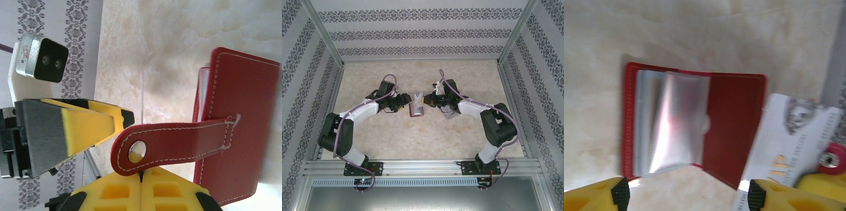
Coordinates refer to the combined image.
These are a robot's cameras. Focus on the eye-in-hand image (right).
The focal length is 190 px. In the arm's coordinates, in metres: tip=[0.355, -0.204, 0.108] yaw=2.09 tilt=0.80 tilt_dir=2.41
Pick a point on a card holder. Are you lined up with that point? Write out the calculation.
Card holder: at (729, 121)
Going straight down, the gripper lands at: (610, 140)
Gap right in the image ≈ 0.105 m
Gap up in the image ≈ 0.008 m
Image right, in the arm's axes = (cos(yaw), sin(yaw)) = (cos(2.09), sin(2.09)) = (-0.496, 0.868)
Image up, in the arm's axes = (-sin(yaw), cos(yaw)) = (-0.868, -0.496)
Move = gap right × image right + gap up × image up = 0.105 × (-0.496, 0.868) + 0.008 × (-0.868, -0.496) = (-0.059, 0.087) m
Target = tip + move = (0.355, -0.204) + (-0.059, 0.087) = (0.296, -0.117) m
Distance to move = √((-0.059)² + 0.087²) = 0.105 m
Lined up (within 0.02 m)? 0.105 ≥ 0.02, so no
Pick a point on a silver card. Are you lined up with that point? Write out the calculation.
Silver card: at (787, 145)
Going straight down, the gripper lands at: (610, 140)
Gap right in the image ≈ 0.065 m
Gap up in the image ≈ 0.011 m (measured in the arm's xy plane; from this camera angle, the point appears below the landing spot)
Image right, in the arm's axes = (cos(yaw), sin(yaw)) = (cos(2.09), sin(2.09)) = (-0.496, 0.868)
Image up, in the arm's axes = (-sin(yaw), cos(yaw)) = (-0.868, -0.496)
Move = gap right × image right + gap up × image up = 0.065 × (-0.496, 0.868) + 0.011 × (-0.868, -0.496) = (-0.042, 0.051) m
Target = tip + move = (0.355, -0.204) + (-0.042, 0.051) = (0.313, -0.153) m
Distance to move = √((-0.042)² + 0.051²) = 0.066 m
Lined up (within 0.02 m)? 0.066 ≥ 0.02, so no
